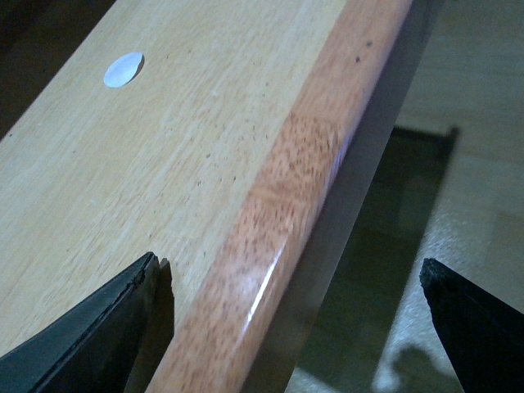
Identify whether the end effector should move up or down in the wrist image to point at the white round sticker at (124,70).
Up.
